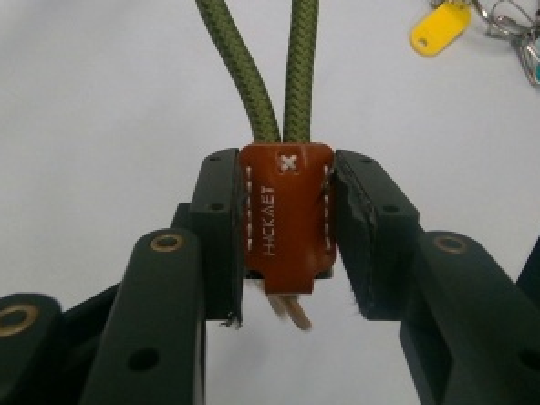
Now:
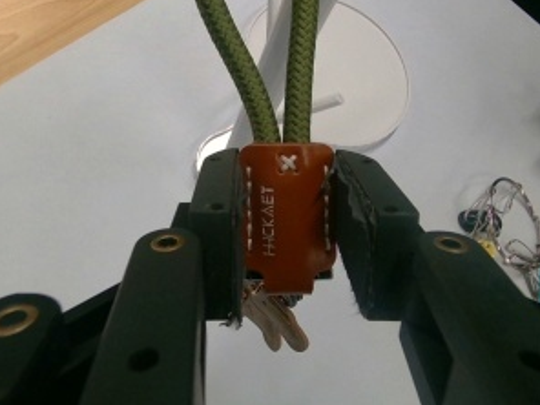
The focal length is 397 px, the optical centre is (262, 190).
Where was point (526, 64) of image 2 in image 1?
out of view
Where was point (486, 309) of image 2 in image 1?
on the gripper
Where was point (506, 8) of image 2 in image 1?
out of view
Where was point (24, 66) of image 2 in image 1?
out of view
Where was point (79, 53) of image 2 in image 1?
out of view
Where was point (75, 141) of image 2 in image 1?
out of view
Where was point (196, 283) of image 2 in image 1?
on the gripper
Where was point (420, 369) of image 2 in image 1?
on the gripper
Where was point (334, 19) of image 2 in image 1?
out of view
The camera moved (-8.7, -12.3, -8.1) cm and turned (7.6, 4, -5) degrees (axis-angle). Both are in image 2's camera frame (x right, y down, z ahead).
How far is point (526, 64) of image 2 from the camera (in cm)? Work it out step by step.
In image 1: out of view, so can't triangulate
Depth by eye: about 47.2 cm
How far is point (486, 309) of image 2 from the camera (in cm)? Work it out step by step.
In image 1: it moves with the camera, so can't triangulate
Depth by eye: about 5.9 cm
